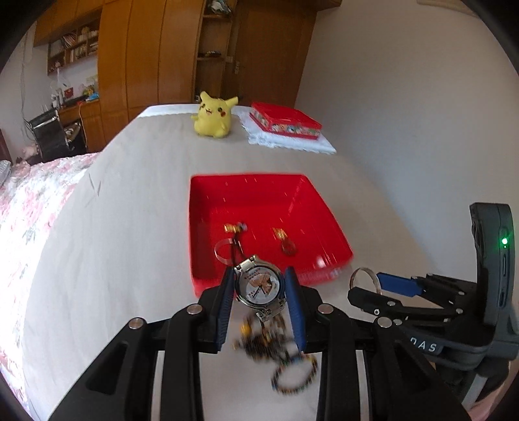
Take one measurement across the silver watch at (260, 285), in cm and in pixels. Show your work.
Physical size: about 3.0 cm
Edge pixels: (244, 304), (277, 267)
Size in pixels = sqrt((277 - 244)^2 + (304 - 267)^2) = 50 px
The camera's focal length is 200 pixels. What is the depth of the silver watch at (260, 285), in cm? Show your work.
Depth = focal length * physical size / size in pixels = 200 * 3.0 / 50 = 12.0 cm
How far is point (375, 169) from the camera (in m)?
1.220
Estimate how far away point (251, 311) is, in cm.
27.6
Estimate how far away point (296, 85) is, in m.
2.252
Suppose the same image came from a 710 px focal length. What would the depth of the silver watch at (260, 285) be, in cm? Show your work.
Depth = focal length * physical size / size in pixels = 710 * 3.0 / 50 = 42.6 cm
